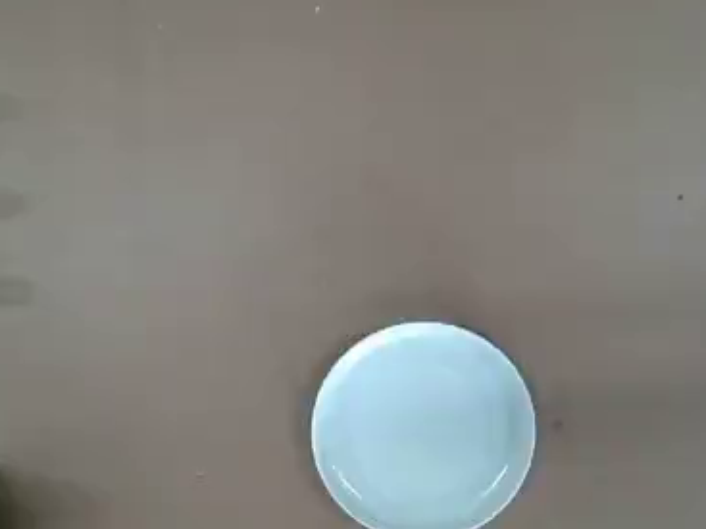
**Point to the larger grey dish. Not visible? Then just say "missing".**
(424, 431)

